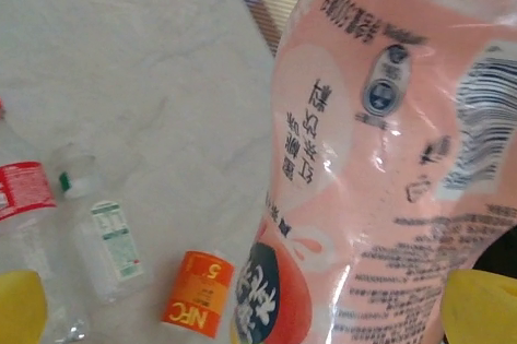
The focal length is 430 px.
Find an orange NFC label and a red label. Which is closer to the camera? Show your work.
Orange NFC label: at (198, 298), depth ≈ 43.0 cm
Red label: at (11, 189), depth ≈ 36.5 cm
Compare the depths: 36.5 < 43.0
Closer to the camera: red label
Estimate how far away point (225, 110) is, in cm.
63.2
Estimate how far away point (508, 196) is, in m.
0.089
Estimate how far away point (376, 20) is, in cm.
9.0
